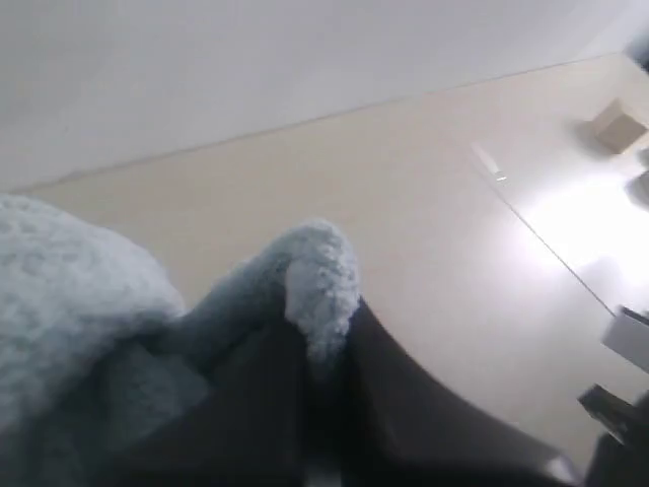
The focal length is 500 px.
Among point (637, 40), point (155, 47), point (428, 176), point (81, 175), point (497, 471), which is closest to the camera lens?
point (497, 471)

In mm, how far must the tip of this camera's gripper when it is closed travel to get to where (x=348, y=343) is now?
29

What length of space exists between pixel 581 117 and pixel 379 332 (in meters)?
1.27

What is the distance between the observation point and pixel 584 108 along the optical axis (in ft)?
4.02

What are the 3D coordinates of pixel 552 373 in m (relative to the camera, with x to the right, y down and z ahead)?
(0.284, 0.189, 0.623)

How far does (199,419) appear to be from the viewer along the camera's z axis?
0.07 m

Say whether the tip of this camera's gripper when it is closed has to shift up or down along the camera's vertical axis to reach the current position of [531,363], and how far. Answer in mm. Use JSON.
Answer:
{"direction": "down", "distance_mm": 144}

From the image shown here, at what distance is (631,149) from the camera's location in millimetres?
1129

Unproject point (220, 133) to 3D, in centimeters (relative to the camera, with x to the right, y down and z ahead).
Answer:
(-12.2, -10.5, 60.1)

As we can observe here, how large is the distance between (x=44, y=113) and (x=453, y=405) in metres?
0.43

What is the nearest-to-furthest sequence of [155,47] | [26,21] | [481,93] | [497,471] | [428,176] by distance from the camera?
[497,471] → [26,21] → [155,47] → [428,176] → [481,93]

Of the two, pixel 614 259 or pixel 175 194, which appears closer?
pixel 175 194

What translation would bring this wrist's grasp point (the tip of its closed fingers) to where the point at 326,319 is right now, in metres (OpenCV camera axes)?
(-0.001, -0.012, -0.019)

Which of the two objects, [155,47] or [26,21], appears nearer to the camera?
[26,21]

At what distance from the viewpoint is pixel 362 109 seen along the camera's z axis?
2.648ft

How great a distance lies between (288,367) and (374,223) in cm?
58.0

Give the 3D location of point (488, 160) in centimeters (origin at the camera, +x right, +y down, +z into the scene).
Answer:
(29.1, -10.5, 87.9)

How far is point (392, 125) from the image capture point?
0.82 m

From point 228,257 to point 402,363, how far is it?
1.492ft

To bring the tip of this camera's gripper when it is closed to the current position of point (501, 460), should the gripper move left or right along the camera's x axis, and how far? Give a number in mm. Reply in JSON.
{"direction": "right", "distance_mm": 17}

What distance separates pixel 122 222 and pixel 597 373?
2.013 feet

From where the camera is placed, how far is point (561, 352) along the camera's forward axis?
0.65 metres

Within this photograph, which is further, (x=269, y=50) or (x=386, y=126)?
(x=386, y=126)

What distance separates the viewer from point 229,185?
58.6 centimetres

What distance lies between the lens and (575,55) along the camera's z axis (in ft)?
4.18

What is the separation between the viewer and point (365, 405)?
2.84 inches

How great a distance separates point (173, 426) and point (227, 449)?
0.035ft
